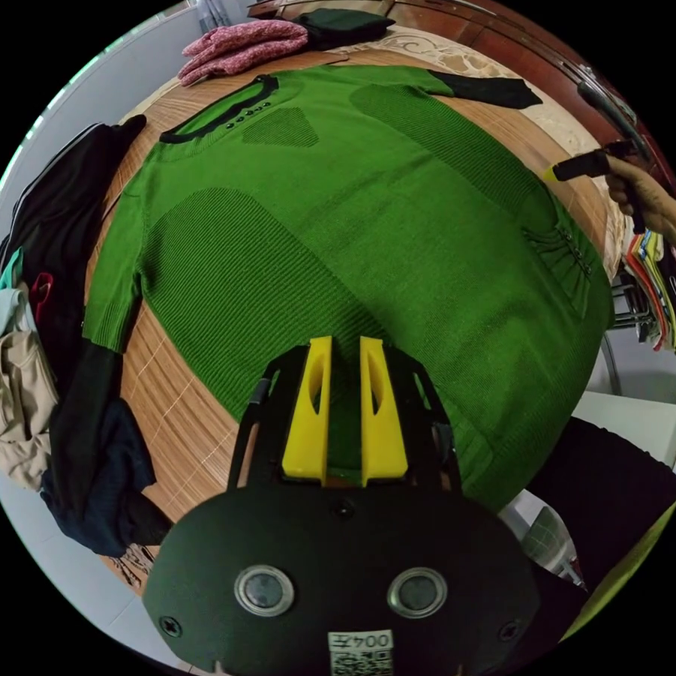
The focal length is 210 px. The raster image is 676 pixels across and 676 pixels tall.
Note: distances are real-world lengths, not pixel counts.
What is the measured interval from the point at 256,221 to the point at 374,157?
138 mm

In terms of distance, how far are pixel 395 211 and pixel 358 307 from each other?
9.7 centimetres

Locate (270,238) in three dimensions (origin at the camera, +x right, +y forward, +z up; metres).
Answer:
(-0.059, 0.169, 0.088)

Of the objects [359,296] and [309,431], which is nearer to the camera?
[309,431]

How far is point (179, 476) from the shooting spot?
0.535 ft

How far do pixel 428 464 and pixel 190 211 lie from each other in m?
0.291

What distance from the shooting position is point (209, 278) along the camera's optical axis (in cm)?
17.0

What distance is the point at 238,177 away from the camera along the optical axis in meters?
0.176

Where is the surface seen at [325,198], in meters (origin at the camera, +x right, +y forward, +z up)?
(-0.012, 0.170, 0.128)

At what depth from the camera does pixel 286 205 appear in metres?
0.171

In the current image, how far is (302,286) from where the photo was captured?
16.6 cm

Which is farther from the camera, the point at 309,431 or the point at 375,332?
the point at 375,332

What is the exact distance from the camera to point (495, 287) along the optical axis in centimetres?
15.8

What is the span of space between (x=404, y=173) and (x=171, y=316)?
27.1 cm

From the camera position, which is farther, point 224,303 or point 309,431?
point 224,303

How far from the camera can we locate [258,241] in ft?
0.558

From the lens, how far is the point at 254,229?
0.171m

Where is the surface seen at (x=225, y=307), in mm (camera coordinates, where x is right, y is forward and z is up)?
(-96, 165, 26)

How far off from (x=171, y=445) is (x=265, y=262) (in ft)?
0.699

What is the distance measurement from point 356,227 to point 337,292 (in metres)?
0.061

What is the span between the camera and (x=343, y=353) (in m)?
0.160
